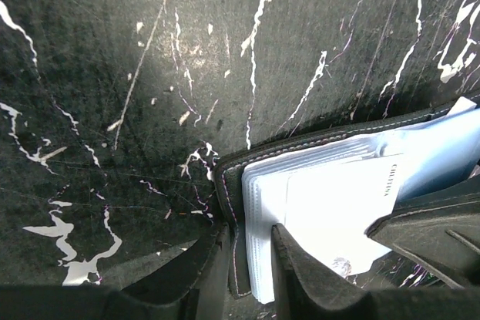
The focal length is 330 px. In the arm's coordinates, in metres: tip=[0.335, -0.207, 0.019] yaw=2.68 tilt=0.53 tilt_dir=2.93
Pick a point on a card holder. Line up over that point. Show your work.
Card holder: at (229, 170)
Going straight down, the gripper lands at: (248, 227)
Gap right in the picture ≈ -0.005 m
Gap up in the picture ≈ 0.033 m
Picture right, in the arm's axes = (cos(yaw), sin(yaw)) = (cos(2.68), sin(2.68)) = (-0.895, 0.445)
Picture up, in the arm's axes = (-sin(yaw), cos(yaw)) = (-0.445, -0.895)
Move = gap right × picture right + gap up × picture up = -0.005 × (-0.895, 0.445) + 0.033 × (-0.445, -0.895) = (-0.010, -0.032) m
Target = tip + move = (0.335, -0.207) + (-0.010, -0.032) = (0.325, -0.239) m
Length of the move = √((-0.010)² + (-0.032)²) = 0.034 m
Already lined up (within 0.02 m)? 0.034 ≥ 0.02, so no
